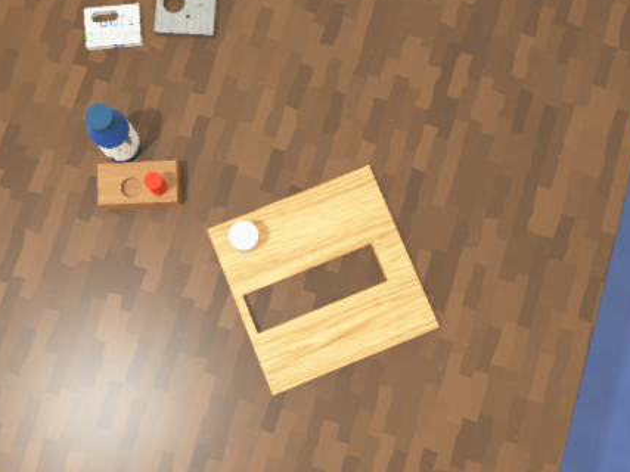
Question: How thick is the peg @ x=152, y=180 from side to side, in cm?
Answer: around 2.1 centimeters

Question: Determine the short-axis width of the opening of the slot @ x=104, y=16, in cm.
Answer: around 1.6 centimeters

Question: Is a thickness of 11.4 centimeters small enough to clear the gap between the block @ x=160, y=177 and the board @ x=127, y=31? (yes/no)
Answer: yes

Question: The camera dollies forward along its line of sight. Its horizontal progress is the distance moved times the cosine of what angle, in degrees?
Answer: around 80°

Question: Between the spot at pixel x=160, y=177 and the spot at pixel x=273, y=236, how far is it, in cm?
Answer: around 15.5 centimeters

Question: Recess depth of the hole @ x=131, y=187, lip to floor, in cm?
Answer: around 0.9 centimeters

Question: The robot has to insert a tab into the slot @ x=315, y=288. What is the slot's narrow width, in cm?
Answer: around 5.1 centimeters

